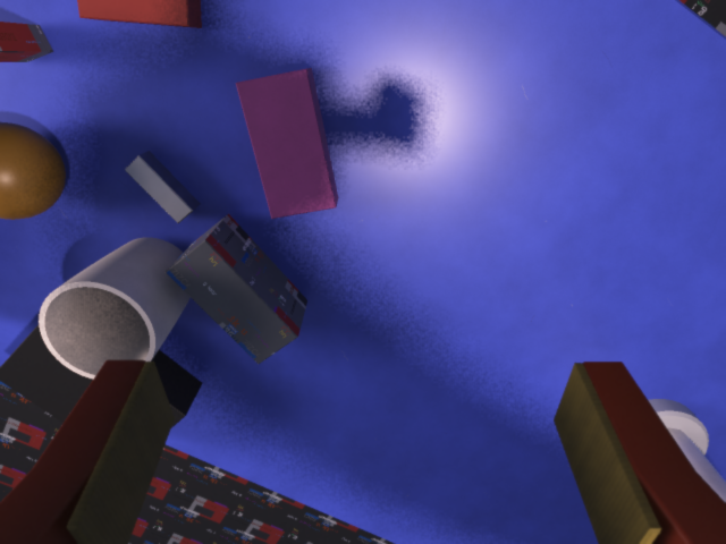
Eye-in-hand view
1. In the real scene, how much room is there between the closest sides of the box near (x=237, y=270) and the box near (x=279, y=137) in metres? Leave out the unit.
0.034
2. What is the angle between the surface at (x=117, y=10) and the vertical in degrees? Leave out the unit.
90
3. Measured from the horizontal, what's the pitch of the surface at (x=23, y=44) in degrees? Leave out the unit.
90
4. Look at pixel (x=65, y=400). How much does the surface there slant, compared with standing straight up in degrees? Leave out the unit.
90
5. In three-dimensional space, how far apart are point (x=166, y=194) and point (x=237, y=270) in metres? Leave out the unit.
0.082
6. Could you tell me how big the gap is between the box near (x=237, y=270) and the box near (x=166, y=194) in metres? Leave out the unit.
0.019
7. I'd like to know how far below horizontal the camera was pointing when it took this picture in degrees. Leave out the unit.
66
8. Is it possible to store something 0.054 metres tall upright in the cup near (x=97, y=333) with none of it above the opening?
Yes.
